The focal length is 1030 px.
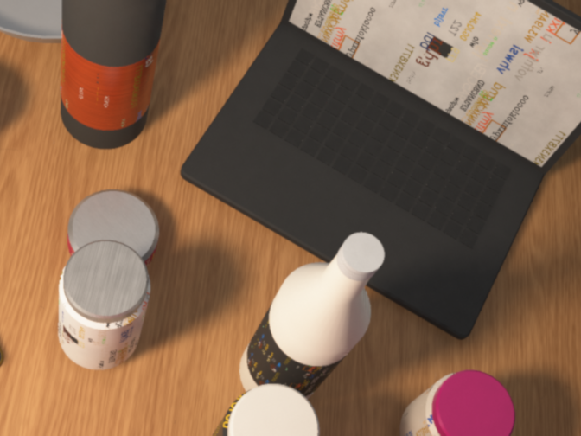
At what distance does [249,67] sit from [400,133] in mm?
177

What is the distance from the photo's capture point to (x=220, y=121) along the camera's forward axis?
1.07 meters

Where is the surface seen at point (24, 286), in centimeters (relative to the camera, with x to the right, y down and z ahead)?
(-24.9, 6.4, 96.8)

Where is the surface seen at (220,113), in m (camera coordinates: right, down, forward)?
(-0.072, -0.108, 1.074)

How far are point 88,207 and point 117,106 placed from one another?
0.322ft

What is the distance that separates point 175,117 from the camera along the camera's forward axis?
3.527 ft

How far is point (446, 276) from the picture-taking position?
1051 millimetres

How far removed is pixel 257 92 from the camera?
109.4cm

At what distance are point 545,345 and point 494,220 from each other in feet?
0.46

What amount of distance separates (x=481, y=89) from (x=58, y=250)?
46.0 cm

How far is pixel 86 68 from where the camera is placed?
91.6 centimetres

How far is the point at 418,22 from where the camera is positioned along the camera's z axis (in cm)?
104.7

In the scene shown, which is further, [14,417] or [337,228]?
[337,228]

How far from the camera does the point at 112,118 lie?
98.7 cm

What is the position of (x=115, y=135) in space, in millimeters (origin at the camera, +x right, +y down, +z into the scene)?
(-173, -81, 1020)

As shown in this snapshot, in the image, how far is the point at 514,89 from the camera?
105.5cm

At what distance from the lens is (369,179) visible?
107.7 cm

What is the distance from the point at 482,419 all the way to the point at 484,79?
35.9 cm

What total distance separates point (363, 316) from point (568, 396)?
0.34 metres
